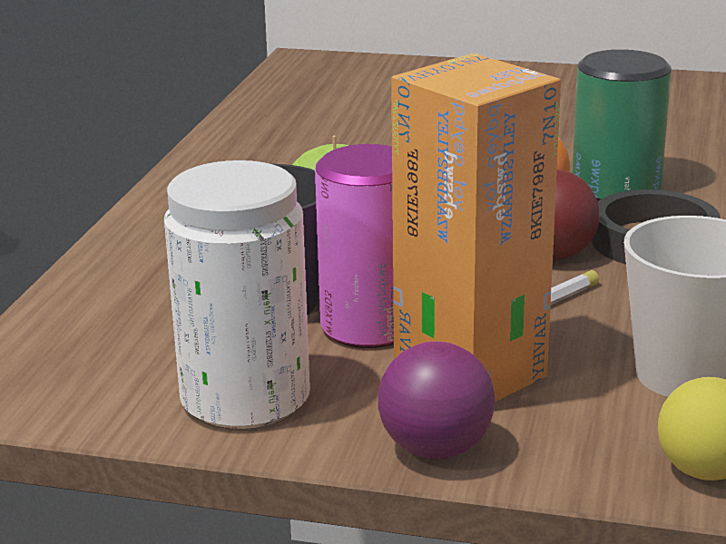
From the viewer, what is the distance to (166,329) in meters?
0.94

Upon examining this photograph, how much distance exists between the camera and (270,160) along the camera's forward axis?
48.19 inches

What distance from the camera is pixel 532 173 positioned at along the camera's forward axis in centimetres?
79.8

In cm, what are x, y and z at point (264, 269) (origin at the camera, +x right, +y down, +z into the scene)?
(-5.5, -0.1, 77.7)

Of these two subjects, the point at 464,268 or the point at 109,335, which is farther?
the point at 109,335

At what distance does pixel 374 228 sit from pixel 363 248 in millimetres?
16

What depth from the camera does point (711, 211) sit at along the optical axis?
1.04 meters

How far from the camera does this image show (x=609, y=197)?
107.2cm

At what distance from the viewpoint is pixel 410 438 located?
2.505 ft

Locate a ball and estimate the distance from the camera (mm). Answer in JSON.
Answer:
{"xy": [436, 400], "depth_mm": 753}

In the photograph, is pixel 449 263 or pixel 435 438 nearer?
pixel 435 438

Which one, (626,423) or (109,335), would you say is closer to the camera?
(626,423)

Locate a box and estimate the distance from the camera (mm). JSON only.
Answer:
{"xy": [475, 212], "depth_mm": 776}

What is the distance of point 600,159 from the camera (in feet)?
3.63

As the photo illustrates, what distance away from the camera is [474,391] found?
75.9 cm

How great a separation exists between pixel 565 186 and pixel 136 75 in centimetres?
281.8

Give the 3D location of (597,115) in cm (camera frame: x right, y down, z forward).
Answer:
(18.6, -12.4, 109.2)

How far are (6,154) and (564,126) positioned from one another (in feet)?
6.96

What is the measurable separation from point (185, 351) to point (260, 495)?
9.6 cm
